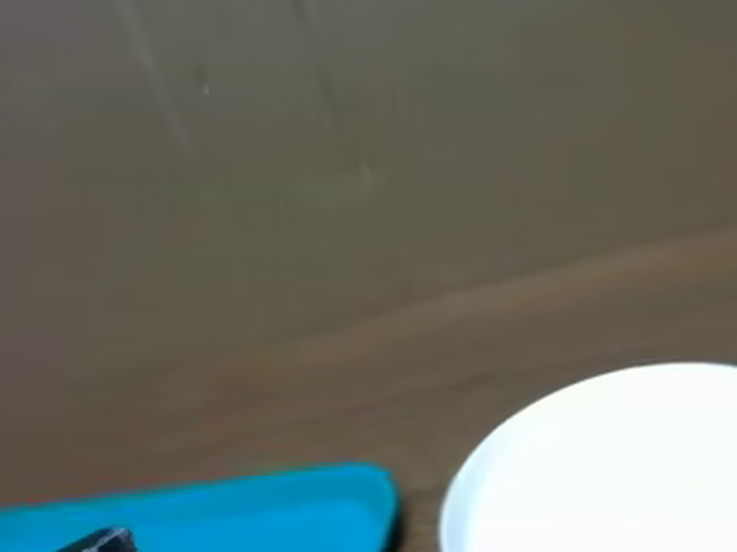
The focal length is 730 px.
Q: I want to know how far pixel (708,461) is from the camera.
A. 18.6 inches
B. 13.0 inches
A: B
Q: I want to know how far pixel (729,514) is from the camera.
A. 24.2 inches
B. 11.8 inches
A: B
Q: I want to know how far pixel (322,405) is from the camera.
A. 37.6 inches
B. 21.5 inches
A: B
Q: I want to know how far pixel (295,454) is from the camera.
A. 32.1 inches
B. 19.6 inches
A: B
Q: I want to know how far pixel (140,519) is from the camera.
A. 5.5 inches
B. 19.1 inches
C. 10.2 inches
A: B
